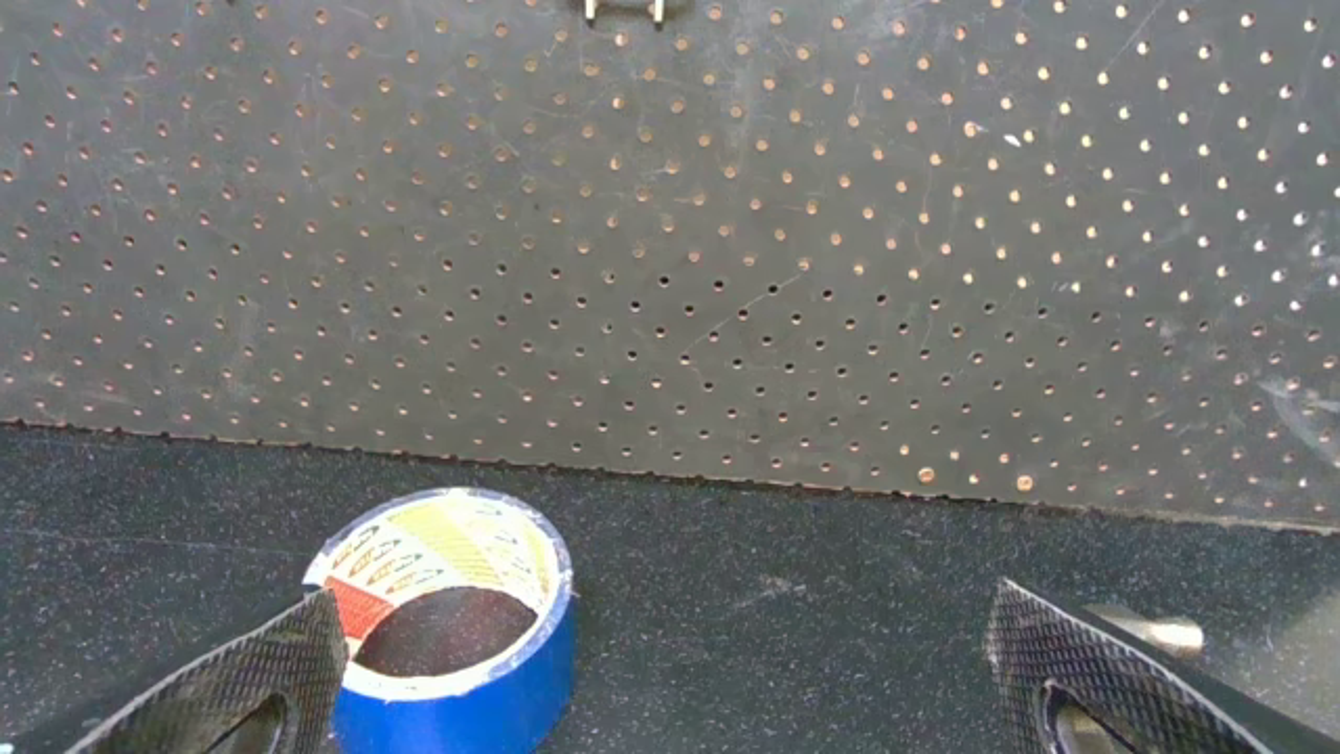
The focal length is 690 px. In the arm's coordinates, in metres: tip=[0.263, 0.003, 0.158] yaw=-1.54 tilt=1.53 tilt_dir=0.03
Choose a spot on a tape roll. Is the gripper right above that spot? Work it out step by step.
Tape roll: pixel (444, 616)
Where the gripper would land: below the image
Error right in the image ≈ -0.081 m
Error up in the image ≈ 0.119 m
Image right, in the arm's axes = (cos(yaw), sin(yaw)) = (cos(-1.54), sin(-1.54)) = (0.031, -1.000)
Image up, in the arm's axes = (-sin(yaw), cos(yaw)) = (1.000, 0.031)
Move = error right · image right + error up · image up = -0.081 · (0.031, -1.000) + 0.119 · (1.000, 0.031) = (0.116, 0.085) m
Goal = tip + move = (0.263, 0.003) + (0.116, 0.085) = (0.379, 0.088) m
Distance to move = √(0.116² + 0.085²) = 0.144 m
Lined up (within 0.02 m)? 0.144 ≥ 0.02, so no
